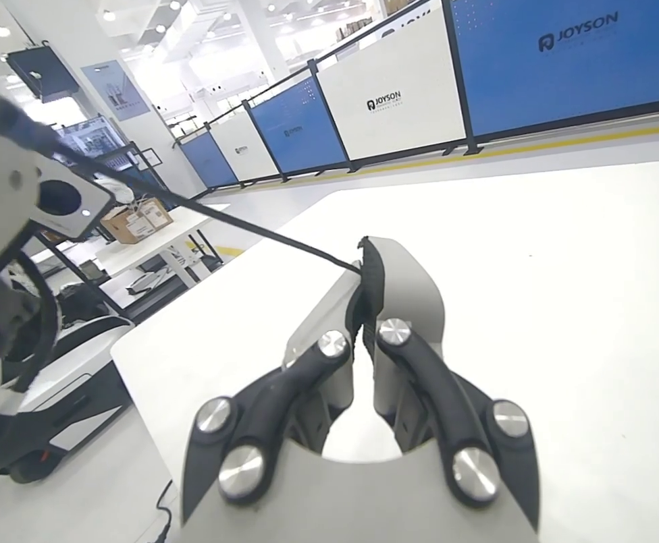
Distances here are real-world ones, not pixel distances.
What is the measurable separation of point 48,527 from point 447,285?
193.8 cm

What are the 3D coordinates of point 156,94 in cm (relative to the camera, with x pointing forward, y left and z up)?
(469.2, 235.4, 253.1)

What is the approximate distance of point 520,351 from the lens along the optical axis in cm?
22.4

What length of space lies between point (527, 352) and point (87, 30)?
174.15 inches

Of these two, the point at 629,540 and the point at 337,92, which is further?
the point at 337,92

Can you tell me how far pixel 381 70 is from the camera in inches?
80.27

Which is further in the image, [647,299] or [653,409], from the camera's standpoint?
[647,299]

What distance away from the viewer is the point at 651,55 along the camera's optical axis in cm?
99.4

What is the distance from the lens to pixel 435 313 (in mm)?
99

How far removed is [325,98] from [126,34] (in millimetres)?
3671

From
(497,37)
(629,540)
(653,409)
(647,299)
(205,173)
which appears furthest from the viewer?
(205,173)

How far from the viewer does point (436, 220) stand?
43.6 centimetres

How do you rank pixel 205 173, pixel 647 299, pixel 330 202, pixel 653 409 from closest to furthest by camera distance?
pixel 653 409, pixel 647 299, pixel 330 202, pixel 205 173

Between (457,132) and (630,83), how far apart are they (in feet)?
3.160

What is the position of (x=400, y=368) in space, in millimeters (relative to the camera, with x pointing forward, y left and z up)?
(81, -20, -26)

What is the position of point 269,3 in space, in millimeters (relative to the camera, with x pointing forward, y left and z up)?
(4599, 849, 4059)

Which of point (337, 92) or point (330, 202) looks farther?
point (337, 92)

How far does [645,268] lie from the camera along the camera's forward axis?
0.720ft

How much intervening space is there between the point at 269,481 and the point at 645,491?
0.209 meters

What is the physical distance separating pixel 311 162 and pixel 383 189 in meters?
2.760

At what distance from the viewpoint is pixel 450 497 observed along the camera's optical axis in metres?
0.053

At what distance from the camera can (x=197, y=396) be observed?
1.216 feet

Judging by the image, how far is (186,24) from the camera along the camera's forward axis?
4.586 meters
